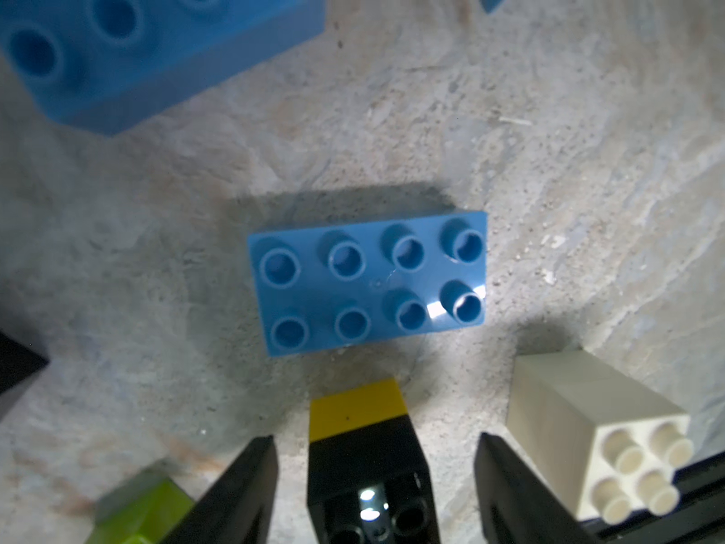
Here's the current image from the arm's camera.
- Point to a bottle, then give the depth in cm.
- The camera can't see the bottle from here.
